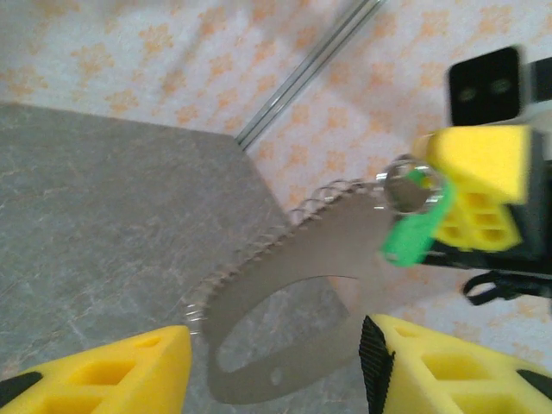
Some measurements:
The depth offset of the surface at 424,40 relative to the surface at 90,82 is 127 mm.
The surface at 456,253 is at a depth of 177 mm.
Along the camera's viewing axis, the surface at 382,186 is 142 mm out.
The surface at 143,302 appears at a camera distance of 413 mm.
Measured from the camera, the closer of the surface at 317,21 and the surface at 91,38 is the surface at 91,38.
